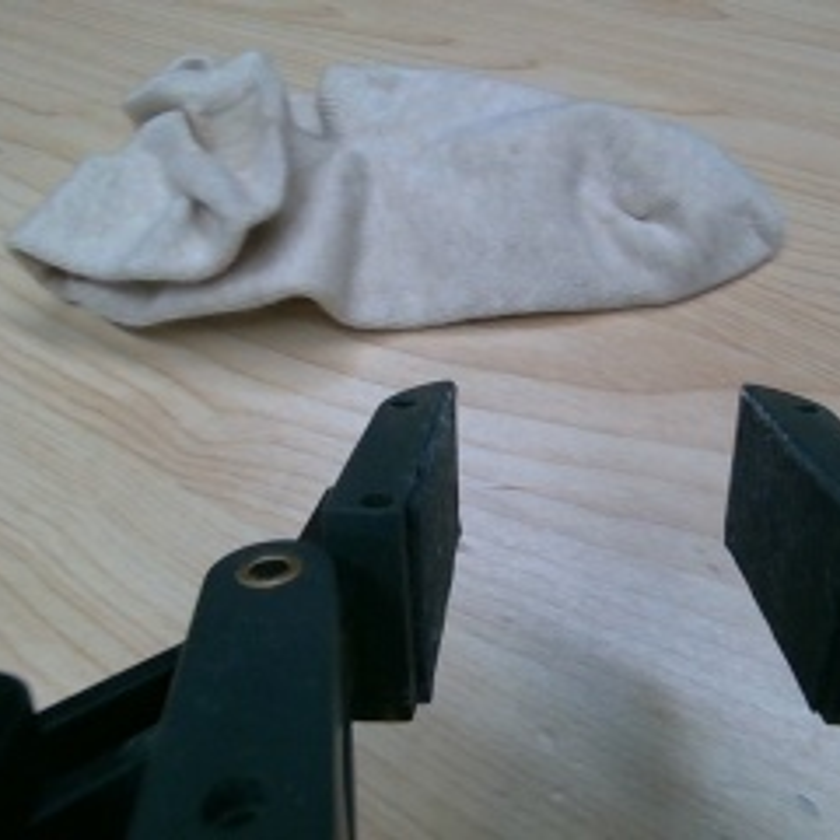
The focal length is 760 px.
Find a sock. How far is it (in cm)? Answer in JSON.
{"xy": [491, 201], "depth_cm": 18.5}
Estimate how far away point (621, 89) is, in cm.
24.4
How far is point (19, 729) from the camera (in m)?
0.06
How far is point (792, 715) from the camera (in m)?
0.13
